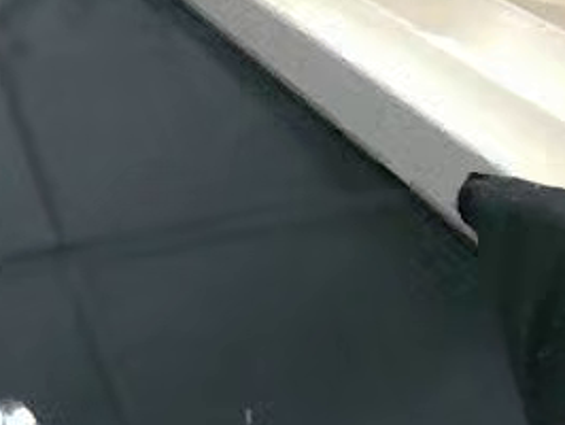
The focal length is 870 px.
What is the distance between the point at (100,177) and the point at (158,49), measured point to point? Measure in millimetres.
142
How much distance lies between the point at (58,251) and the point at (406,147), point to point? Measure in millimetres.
152
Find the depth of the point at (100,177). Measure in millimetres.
367
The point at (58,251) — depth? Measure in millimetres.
322
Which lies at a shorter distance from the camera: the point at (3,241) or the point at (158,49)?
point at (3,241)
